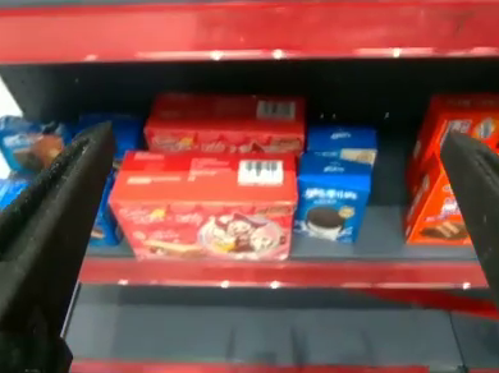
Looking at this picture, how long is the red box at (204, 205)? In centimeters, please. Return JSON.
=> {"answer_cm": 24.0}
Checking: how far is the orange box at (434, 224) from my camera right now? In centimeters, please. Return JSON.
=> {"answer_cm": 59.9}
Report the point-to-point distance between the red box at (204, 205) and the orange box at (434, 224). In centimeters, please. Return JSON.
=> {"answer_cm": 33.4}
